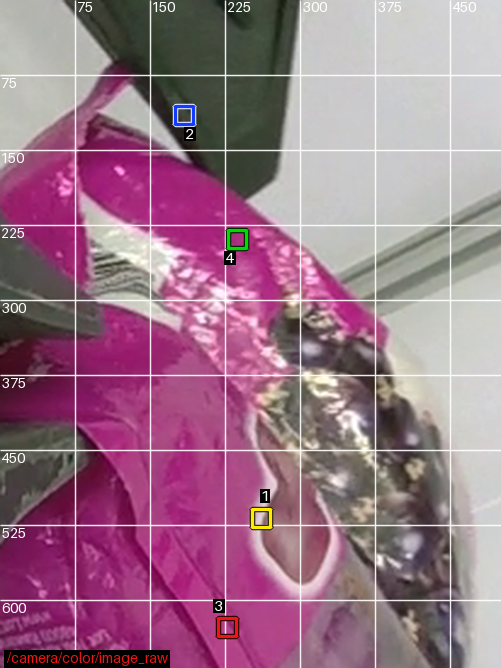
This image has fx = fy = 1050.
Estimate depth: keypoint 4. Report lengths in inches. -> ~7.0 inches
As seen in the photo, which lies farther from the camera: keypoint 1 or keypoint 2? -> keypoint 2
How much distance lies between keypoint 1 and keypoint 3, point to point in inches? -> ~0.7 inches
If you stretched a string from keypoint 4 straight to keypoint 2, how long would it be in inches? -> ~1.8 inches
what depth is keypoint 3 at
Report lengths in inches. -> ~5.7 inches
